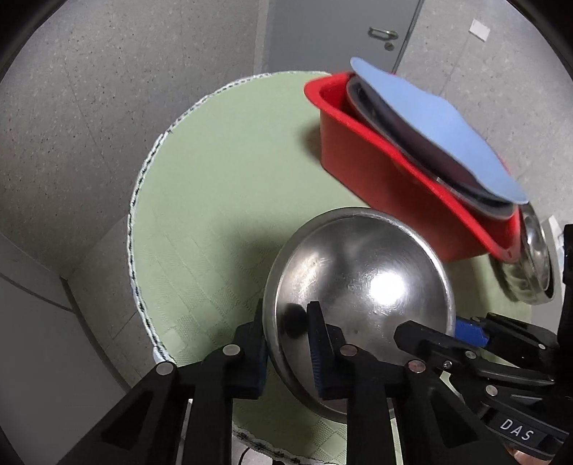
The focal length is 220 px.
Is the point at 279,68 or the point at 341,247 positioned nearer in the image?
the point at 341,247

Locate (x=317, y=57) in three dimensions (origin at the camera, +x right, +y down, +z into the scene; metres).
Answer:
(0.182, -1.026, 1.002)

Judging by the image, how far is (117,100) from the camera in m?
0.564

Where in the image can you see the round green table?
(222, 186)

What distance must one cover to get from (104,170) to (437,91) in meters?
1.527

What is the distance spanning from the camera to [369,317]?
13.5 cm

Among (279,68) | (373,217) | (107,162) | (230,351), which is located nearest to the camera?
(230,351)

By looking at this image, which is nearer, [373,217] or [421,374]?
[421,374]

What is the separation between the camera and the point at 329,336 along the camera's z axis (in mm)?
88

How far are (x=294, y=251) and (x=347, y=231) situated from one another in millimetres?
39

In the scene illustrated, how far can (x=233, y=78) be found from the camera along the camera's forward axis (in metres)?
0.959

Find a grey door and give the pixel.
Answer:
[341,30]

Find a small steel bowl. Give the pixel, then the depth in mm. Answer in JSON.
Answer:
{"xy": [363, 286], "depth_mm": 139}

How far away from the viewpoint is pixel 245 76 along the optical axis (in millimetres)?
1002

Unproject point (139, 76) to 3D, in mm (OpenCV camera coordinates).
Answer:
(-570, -622, 574)

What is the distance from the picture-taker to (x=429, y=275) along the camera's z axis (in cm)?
12.9

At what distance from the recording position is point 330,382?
6.3 centimetres

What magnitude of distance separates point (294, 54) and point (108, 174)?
4.024 ft

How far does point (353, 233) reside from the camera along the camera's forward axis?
13.5 cm

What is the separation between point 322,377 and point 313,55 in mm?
1449
